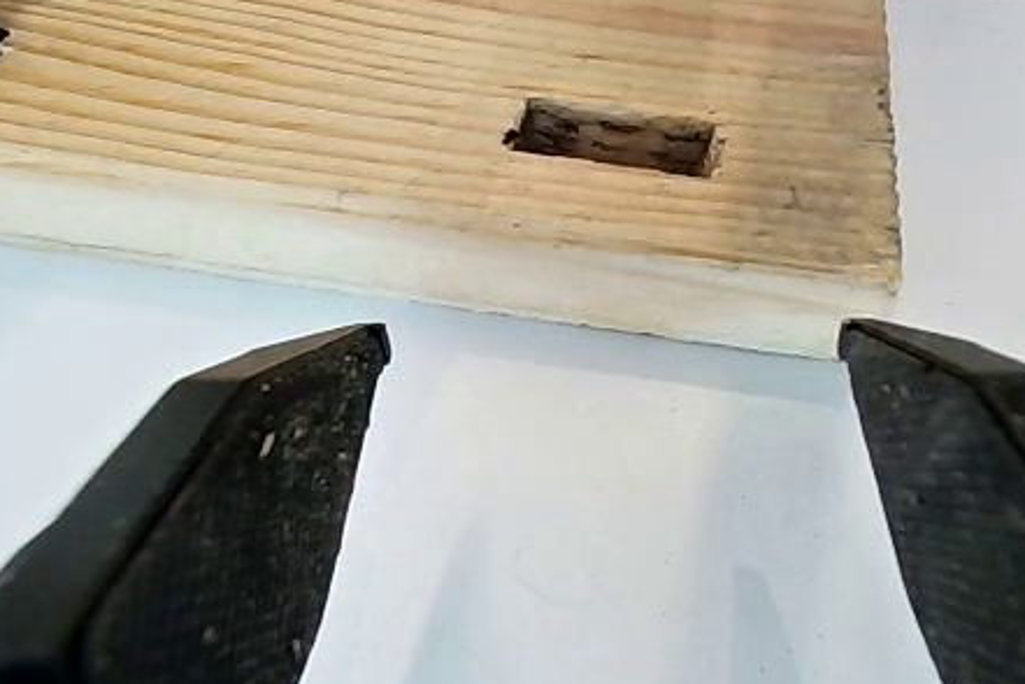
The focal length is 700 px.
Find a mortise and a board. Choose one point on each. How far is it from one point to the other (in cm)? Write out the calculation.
Mortise: pixel (668, 145), depth ~ 13.8 cm
Board: pixel (326, 47), depth ~ 14.5 cm
Difference across the image ~ 7.3 cm
Depth difference = 14.5 - 13.8 = 0.7 cm
Distance = sqrt(difference across the image**2 + depth difference**2) = sqrt(7.3**2 + 0.7**2) = 7.3 cm
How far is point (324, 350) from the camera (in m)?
0.083
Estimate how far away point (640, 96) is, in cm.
14.1
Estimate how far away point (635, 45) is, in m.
0.149
